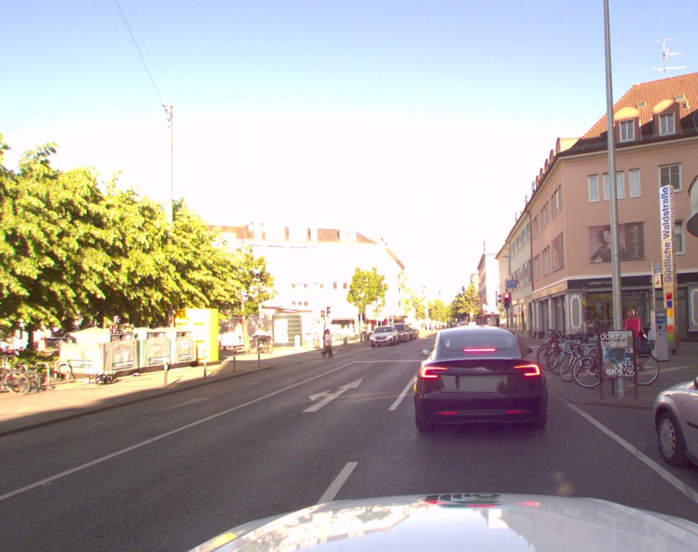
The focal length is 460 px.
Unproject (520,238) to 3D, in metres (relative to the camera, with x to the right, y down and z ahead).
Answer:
(17.34, -3.82, 44.13)

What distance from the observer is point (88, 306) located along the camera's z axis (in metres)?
17.8

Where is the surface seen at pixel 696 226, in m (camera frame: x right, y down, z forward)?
(8.62, -1.31, 9.94)

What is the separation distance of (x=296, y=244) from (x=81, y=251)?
68.5 m

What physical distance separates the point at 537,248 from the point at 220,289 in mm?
24037

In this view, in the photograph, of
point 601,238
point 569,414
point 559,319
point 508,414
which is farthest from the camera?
point 559,319

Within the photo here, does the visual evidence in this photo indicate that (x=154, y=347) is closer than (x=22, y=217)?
No

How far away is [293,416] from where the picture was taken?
26.2 ft

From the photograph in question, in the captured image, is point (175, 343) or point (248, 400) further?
point (175, 343)

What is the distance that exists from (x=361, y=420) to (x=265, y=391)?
5.34 meters

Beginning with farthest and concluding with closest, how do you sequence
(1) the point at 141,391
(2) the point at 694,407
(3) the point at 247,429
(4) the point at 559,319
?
(4) the point at 559,319 → (1) the point at 141,391 → (3) the point at 247,429 → (2) the point at 694,407

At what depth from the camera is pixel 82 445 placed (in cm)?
737

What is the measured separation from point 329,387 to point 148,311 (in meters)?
11.3

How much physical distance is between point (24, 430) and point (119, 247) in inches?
359

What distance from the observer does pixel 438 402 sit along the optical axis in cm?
560

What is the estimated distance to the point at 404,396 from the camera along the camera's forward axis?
9.37m

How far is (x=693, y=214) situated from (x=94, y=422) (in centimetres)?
1273

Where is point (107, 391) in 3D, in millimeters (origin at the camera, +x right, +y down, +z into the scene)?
(-6223, 3146, 13963)

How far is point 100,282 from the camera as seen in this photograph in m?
17.1

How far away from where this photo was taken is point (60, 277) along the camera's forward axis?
16449 mm

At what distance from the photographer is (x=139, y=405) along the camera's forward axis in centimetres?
1171

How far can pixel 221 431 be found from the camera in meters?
7.31

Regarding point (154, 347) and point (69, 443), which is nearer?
point (69, 443)
